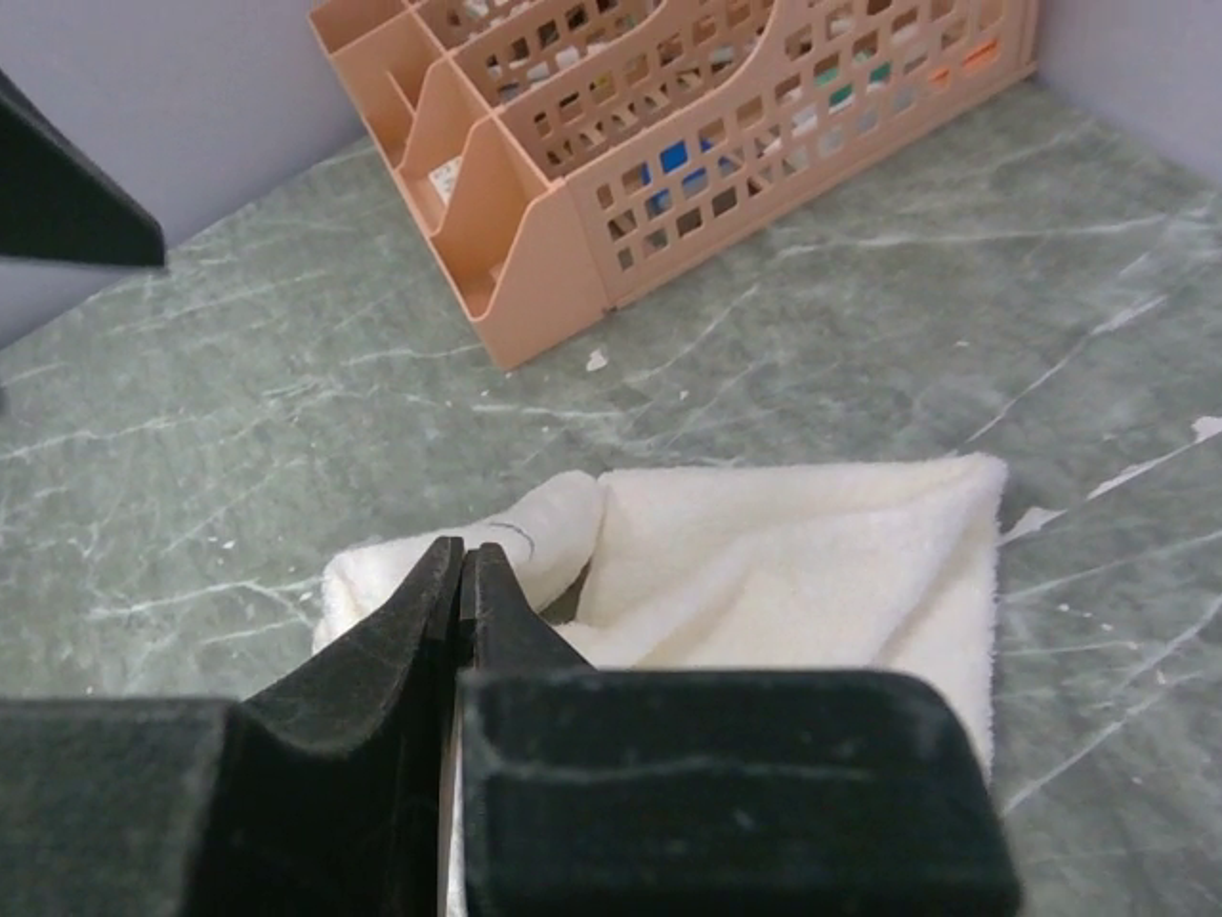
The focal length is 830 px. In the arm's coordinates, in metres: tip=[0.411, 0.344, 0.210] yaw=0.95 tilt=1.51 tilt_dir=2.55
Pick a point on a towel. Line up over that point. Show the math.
Towel: at (762, 568)
Going straight down, the gripper lands at: (665, 814)
Gap right in the picture ≈ 0.051 m
Gap up in the picture ≈ 0.082 m
Picture right, in the arm's axes = (cos(yaw), sin(yaw)) = (cos(0.95), sin(0.95)) = (0.582, 0.813)
Picture up, in the arm's axes = (-sin(yaw), cos(yaw)) = (-0.813, 0.582)
Move = gap right * picture right + gap up * picture up = 0.051 * (0.582, 0.813) + 0.082 * (-0.813, 0.582) = (-0.037, 0.089) m
New position = tip + move = (0.411, 0.344) + (-0.037, 0.089) = (0.374, 0.433) m
Length of the move = sqrt((-0.037)^2 + 0.089^2) = 0.096 m
Lined up already (within 0.02 m)? 0.096 >= 0.02, so no
